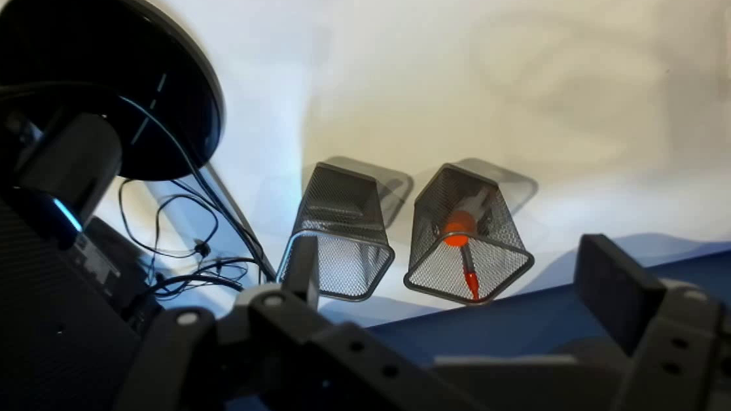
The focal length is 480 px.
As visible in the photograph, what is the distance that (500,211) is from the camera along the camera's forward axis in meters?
0.48

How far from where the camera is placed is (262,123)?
1.515 feet

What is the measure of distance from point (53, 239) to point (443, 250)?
321mm

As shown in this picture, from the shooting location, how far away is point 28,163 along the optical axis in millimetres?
335

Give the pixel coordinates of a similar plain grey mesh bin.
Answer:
(342, 211)

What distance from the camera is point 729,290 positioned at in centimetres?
57.6

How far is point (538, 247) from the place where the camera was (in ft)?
1.98

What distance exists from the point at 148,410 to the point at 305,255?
64mm

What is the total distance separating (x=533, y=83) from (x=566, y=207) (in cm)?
18.2

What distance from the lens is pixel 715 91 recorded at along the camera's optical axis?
1.428 feet

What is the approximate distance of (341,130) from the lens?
0.47m

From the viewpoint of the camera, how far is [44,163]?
0.34 metres

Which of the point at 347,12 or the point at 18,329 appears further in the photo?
the point at 347,12

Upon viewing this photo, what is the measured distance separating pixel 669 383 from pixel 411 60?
365mm

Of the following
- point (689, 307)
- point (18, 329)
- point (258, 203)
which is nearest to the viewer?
point (689, 307)

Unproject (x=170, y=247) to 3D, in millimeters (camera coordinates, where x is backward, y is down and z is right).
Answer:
(-604, 53, -247)

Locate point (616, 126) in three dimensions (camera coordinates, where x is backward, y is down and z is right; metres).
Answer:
(-0.464, -0.076, 0.240)

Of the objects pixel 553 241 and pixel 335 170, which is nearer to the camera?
pixel 335 170
